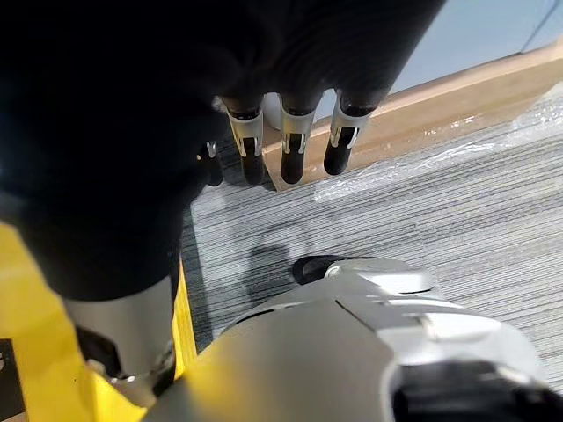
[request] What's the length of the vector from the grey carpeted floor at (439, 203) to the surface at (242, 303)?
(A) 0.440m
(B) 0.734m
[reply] (A) 0.440m
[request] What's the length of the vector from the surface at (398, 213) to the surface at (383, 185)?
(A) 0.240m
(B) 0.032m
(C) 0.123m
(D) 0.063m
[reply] (D) 0.063m
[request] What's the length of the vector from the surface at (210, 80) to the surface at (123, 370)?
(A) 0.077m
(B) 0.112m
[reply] (A) 0.077m
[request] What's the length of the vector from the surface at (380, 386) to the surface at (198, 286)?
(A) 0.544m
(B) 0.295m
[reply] (A) 0.544m
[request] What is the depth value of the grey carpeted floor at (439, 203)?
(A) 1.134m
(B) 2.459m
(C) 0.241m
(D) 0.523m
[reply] (D) 0.523m
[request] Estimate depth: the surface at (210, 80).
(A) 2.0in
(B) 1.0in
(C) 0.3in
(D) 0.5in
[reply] (A) 2.0in
